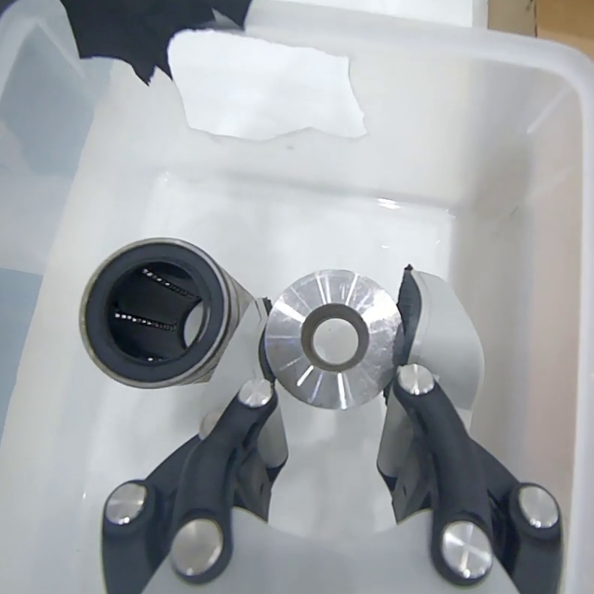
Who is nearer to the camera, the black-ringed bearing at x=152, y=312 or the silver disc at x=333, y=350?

the silver disc

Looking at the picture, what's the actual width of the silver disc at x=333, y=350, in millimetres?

~39 millimetres

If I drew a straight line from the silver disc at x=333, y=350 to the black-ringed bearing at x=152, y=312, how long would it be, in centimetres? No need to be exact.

~8 centimetres

